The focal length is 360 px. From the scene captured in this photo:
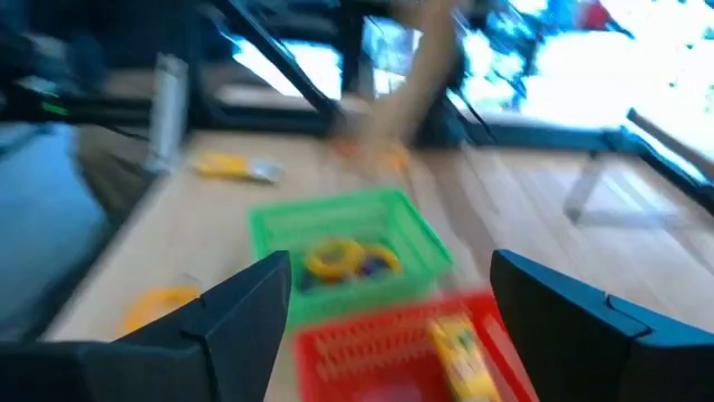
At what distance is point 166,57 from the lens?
48.4 centimetres

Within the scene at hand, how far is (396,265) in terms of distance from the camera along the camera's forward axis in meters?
0.321

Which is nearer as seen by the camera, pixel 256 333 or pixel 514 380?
pixel 256 333

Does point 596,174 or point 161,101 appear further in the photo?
point 596,174

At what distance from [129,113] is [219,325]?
0.600 meters

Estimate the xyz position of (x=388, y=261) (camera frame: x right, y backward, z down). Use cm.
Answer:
(2.2, -32.5, 5.5)

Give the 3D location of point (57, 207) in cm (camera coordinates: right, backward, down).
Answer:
(-137.4, -160.0, 2.8)

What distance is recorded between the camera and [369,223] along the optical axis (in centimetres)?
37.7

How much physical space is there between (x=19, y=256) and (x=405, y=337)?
1726mm

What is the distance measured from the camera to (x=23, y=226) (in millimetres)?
1488

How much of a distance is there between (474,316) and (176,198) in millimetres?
345

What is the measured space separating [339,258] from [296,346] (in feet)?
0.371

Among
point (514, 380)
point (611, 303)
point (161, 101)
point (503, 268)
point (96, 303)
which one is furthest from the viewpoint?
point (161, 101)

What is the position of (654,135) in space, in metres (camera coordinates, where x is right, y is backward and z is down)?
(0.277, -0.342, -0.062)

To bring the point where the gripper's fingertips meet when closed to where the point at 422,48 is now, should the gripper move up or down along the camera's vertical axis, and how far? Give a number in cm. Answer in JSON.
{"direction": "up", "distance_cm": 22.5}

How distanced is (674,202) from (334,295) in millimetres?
526

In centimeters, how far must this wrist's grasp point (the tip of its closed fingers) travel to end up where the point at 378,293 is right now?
17.7

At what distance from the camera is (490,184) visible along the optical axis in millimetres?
501

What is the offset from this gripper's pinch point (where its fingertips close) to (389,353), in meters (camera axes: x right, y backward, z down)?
(0.008, -0.158, 0.095)

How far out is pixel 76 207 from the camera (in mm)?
1610

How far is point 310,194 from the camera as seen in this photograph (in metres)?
0.445

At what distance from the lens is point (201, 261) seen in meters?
0.343

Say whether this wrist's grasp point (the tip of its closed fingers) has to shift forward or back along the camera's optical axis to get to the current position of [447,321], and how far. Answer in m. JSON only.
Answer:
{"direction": "forward", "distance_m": 0.156}

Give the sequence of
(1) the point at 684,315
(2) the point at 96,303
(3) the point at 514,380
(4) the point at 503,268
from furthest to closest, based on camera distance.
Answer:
(1) the point at 684,315 > (2) the point at 96,303 > (3) the point at 514,380 > (4) the point at 503,268

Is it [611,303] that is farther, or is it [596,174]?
[596,174]

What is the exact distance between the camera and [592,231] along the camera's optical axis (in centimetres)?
43.6

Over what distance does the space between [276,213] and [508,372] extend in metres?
0.226
